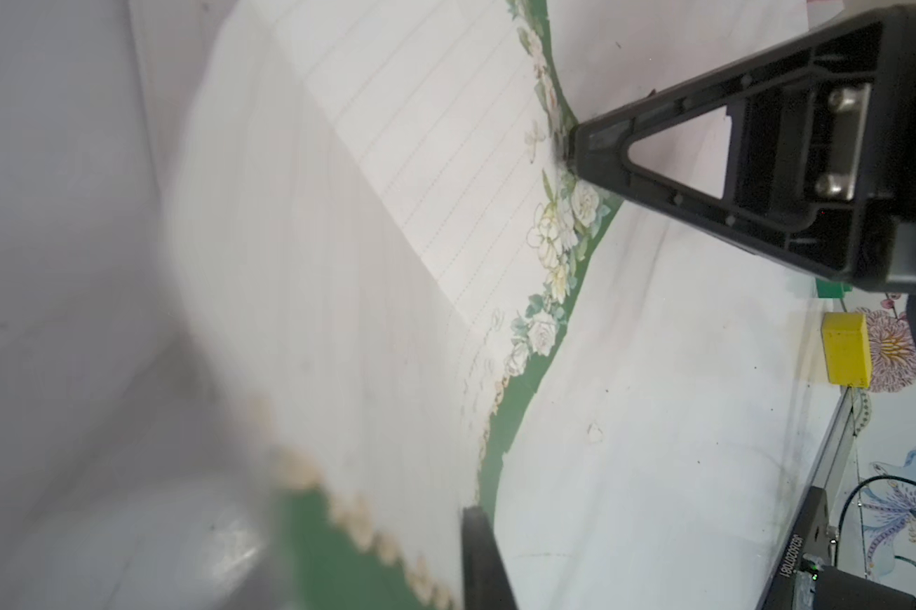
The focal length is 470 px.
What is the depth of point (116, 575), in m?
0.075
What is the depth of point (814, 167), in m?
0.121
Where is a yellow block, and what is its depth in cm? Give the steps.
Pixel: (843, 326)
Opposite edges: (841, 312), (852, 385)
Apparent span = sqrt((852 - 841)^2 + (385 - 312)^2) = 74 px
Real span: about 6.7 cm
Distance = focal length * real span / apparent span = 470 * 6.7 / 74 = 42.6 cm
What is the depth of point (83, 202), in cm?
7.2
